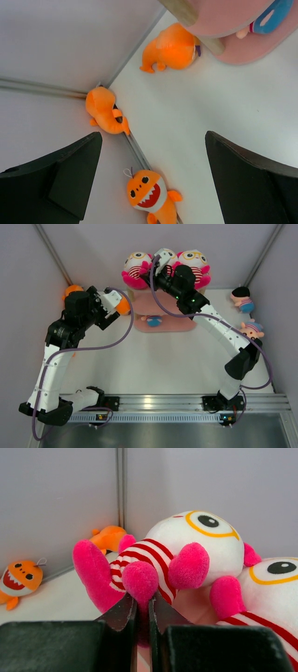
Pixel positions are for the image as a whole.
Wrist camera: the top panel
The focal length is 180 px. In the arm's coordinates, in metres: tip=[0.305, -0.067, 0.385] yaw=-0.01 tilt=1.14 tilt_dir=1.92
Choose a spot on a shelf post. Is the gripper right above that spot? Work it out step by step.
Shelf post: at (186, 11)
Where the gripper would land: (245, 137)
Offset right in the picture ≈ -0.029 m
Offset up in the picture ≈ 0.203 m
Picture right, in the arm's axes = (cos(yaw), sin(yaw)) = (cos(-0.01), sin(-0.01)) = (1.000, -0.010)
Picture up, in the arm's axes = (-sin(yaw), cos(yaw)) = (0.010, 1.000)
Move = offset right × picture right + offset up × picture up = -0.029 × (1.000, -0.010) + 0.203 × (0.010, 1.000) = (-0.027, 0.203) m
Goal = tip + move = (0.305, -0.067) + (-0.027, 0.203) = (0.278, 0.136) m
Distance to move = √((-0.027)² + 0.203²) = 0.205 m
Lined up (within 0.02 m)? 0.205 ≥ 0.02, so no
